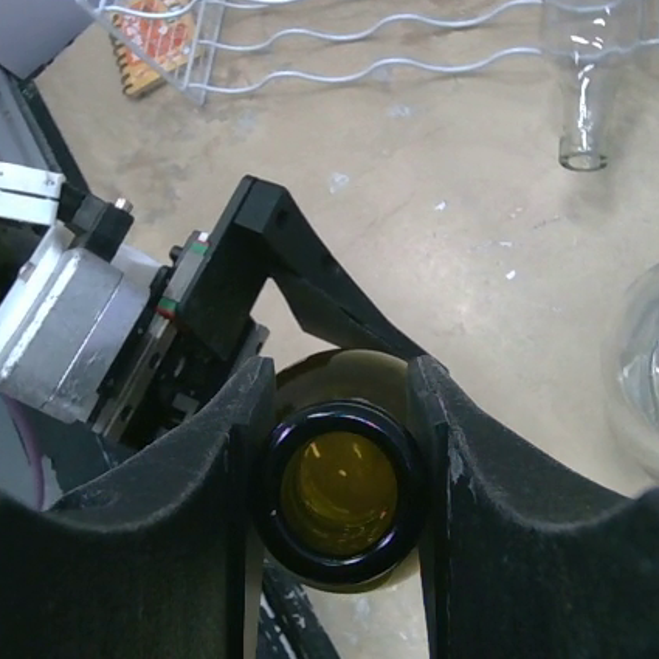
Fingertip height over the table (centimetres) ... 28.6
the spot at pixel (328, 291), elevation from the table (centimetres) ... 18.7
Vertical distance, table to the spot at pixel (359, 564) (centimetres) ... 31.5
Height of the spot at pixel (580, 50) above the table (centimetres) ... 0.0
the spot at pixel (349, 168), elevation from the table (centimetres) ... 0.0
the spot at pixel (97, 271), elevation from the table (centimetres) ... 28.9
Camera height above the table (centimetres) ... 42.2
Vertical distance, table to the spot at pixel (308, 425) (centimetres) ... 32.3
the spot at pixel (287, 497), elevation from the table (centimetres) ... 32.1
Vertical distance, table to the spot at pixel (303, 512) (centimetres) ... 31.8
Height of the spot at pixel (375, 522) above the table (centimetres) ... 31.4
